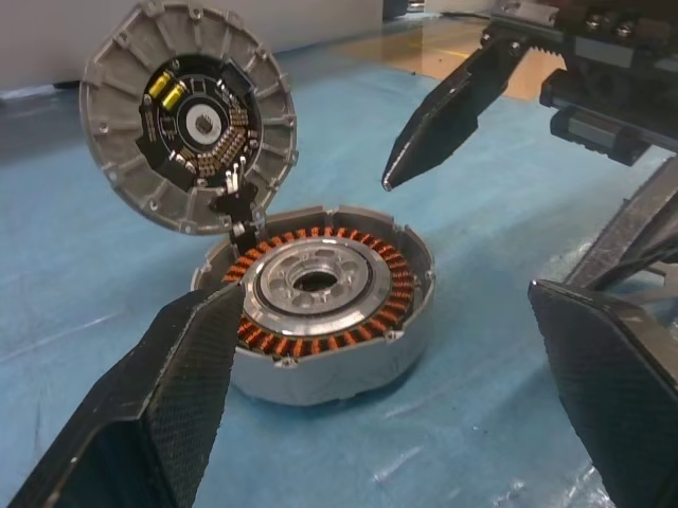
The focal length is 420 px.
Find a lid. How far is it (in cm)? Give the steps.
Position in the image: (186, 108)
Edges: (106, 41), (275, 192)
Size in the image = √((275 - 106)² + (192 - 41)²) = 227 px
Physical size ≈ 8.6 cm
Depth = focal length × physical size / size in the image = 420 × 8.6 / 227 = 15.9 cm
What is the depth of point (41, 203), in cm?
28.0
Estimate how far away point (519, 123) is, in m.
0.35
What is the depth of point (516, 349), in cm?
16.4
